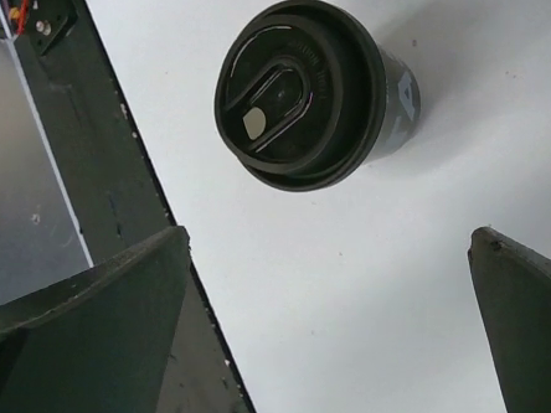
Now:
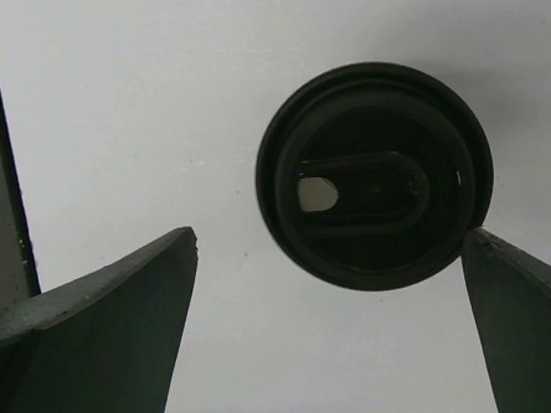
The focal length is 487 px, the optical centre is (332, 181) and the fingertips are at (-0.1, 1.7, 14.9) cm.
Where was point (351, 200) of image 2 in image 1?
[272, 114]
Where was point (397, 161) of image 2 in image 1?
[277, 63]
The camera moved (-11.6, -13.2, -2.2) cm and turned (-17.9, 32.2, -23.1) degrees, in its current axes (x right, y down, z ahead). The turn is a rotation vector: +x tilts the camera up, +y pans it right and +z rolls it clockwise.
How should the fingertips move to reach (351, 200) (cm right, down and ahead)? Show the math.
In image 1: (272, 114)
Lens distortion: small
With the camera's turn undone = (272, 114) rotated by (17.9, -32.2, 23.1) degrees = (0, -195)
Disparity in y = -195 − 200 = -395 px
Pixels from centre = -195 − 181 = -376 px
Depth = (focal length × move down − pixels from centre × move ahead) / disparity = (487 × (-13.2) − (-376) × (-2.2)) / (-395) = (-6428.4 − 827.2) / (-395) = -7255.6 / (-395) = 18.4 cm
Right of the camera = (x − centre x) × depth / focal length = (351 − 332) × 18.4 / 487 = 0.7 cm
Down from the camera = (y − centre y) × depth / focal length = (200 − 181) × 18.4 / 487 = 0.7 cm
From the fingertips = (right, down, depth) − fingertips = (0.7, 0.7, 18.4) − (-0.1, 1.7, 14.9) = (0.8, -1.0, 3.5) cm
Would closing now pinch that exact spot? no
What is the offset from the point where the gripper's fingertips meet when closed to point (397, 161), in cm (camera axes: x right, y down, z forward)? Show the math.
In image 1: (277, 63)
Lens distortion: small
With the camera's turn undone = (277, 63) rotated by (17.9, -32.2, 23.1) degrees = (33, -263)
Disparity in y = -263 − 161 = -424 px
Pixels from centre = -263 − 181 = -444 px
Depth = (focal length × move down − pixels from centre × move ahead) / disparity = (487 × (-13.2) − (-444) × (-2.2)) / (-424) = (-6428.4 − 976.8) / (-424) = -7405.2 / (-424) = 17.5 cm
Right of the camera = (x − centre x) × depth / focal length = (397 − 332) × 17.5 / 487 = 2.3 cm
Down from the camera = (y − centre y) × depth / focal length = (161 − 181) × 17.5 / 487 = -0.7 cm
From the fingertips = (right, down, depth) − fingertips = (2.3, -0.7, 17.5) − (-0.1, 1.7, 14.9) = (2.4, -2.4, 2.6) cm
Would closing now pinch that exact spot? no
